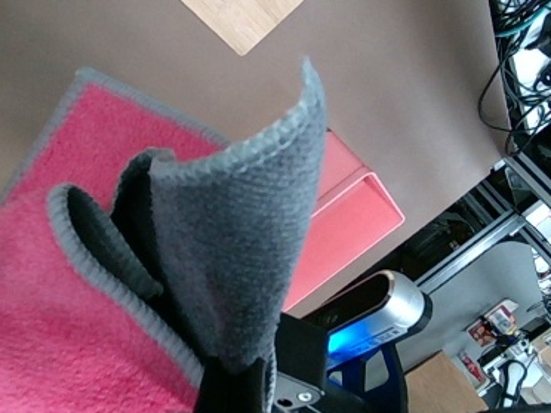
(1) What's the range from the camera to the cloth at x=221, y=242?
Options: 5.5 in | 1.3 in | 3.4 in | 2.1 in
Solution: 5.5 in
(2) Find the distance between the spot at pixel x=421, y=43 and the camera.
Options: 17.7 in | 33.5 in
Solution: 33.5 in
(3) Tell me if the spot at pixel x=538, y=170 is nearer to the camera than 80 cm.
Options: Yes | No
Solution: No
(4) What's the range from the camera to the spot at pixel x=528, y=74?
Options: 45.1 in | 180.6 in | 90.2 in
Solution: 45.1 in
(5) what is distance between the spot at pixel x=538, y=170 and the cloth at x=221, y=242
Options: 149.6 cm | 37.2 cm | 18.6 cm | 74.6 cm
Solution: 149.6 cm
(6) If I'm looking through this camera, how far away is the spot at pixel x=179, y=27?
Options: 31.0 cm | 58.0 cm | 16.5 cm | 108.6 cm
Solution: 58.0 cm
